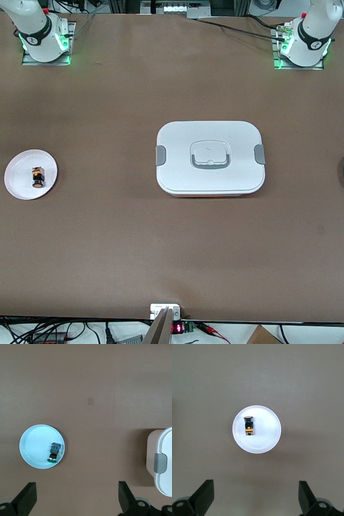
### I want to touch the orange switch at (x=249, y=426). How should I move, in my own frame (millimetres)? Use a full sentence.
Along the gripper's own axes, the orange switch at (x=249, y=426) is offset from the fingertips by 49 mm left, 35 mm up and 370 mm forward.

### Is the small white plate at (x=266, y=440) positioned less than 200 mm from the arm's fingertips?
No

